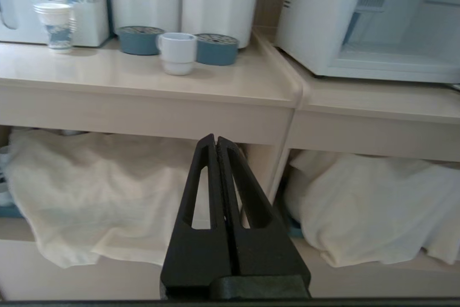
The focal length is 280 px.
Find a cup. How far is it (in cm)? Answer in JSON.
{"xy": [177, 51], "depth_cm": 56.0}
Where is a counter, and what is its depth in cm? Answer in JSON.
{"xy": [89, 81], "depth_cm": 53.1}
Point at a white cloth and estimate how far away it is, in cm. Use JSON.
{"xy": [97, 187], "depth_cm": 79.0}
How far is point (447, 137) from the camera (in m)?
0.56
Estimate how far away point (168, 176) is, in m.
0.77
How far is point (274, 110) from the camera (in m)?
0.54
